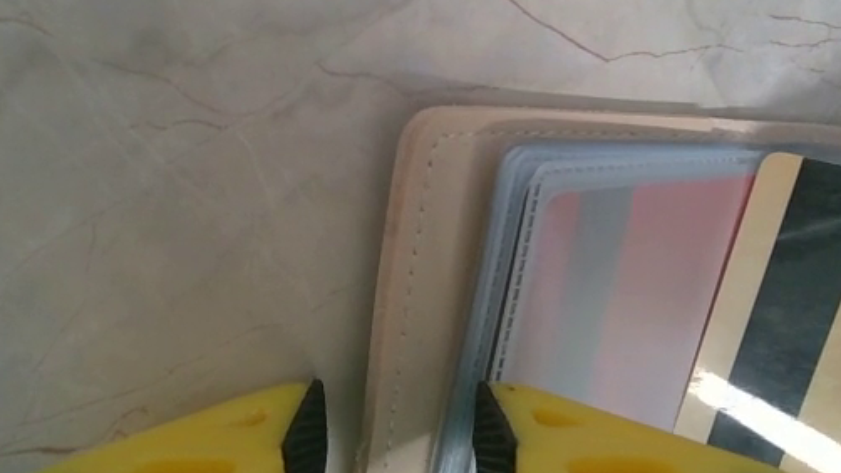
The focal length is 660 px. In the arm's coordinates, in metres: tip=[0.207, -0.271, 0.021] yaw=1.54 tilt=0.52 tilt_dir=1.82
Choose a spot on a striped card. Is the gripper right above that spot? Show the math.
Striped card: at (810, 317)
Where the gripper would land: (401, 417)
Gap right in the picture: about 0.071 m
Gap up in the picture: about 0.003 m
Picture right, in the arm's axes = (cos(yaw), sin(yaw)) = (cos(1.54), sin(1.54)) = (0.031, 1.000)
Picture up, in the arm's axes = (-sin(yaw), cos(yaw)) = (-1.000, 0.031)
Move = gap right * picture right + gap up * picture up = 0.071 * (0.031, 1.000) + 0.003 * (-1.000, 0.031) = (-0.001, 0.071) m
New position = tip + move = (0.207, -0.271) + (-0.001, 0.071) = (0.206, -0.200) m
Distance to move = sqrt((-0.001)^2 + 0.071^2) = 0.071 m
Lined up (within 0.02 m)? 0.071 >= 0.02, so no
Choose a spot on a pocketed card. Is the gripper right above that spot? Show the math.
Pocketed card: at (624, 284)
Where the gripper would land: (401, 417)
Gap right in the picture: about 0.039 m
Gap up in the picture: about 0.012 m
Picture right, in the arm's axes = (cos(yaw), sin(yaw)) = (cos(1.54), sin(1.54)) = (0.031, 1.000)
Picture up, in the arm's axes = (-sin(yaw), cos(yaw)) = (-1.000, 0.031)
Move = gap right * picture right + gap up * picture up = 0.039 * (0.031, 1.000) + 0.012 * (-1.000, 0.031) = (-0.011, 0.039) m
New position = tip + move = (0.207, -0.271) + (-0.011, 0.039) = (0.196, -0.232) m
Distance to move = sqrt((-0.011)^2 + 0.039^2) = 0.041 m
Lined up (within 0.02 m)? 0.041 >= 0.02, so no
